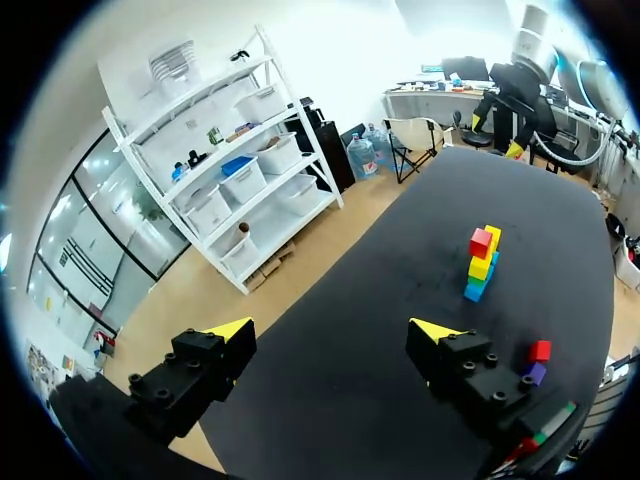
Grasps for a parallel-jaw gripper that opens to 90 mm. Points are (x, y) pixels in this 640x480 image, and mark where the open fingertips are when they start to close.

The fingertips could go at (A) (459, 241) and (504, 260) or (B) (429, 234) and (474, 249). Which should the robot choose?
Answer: A

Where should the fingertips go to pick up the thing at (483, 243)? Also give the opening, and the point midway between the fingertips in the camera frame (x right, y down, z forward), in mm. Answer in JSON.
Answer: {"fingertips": [[466, 237], [501, 252]], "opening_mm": 66, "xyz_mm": [243, 0, 267]}

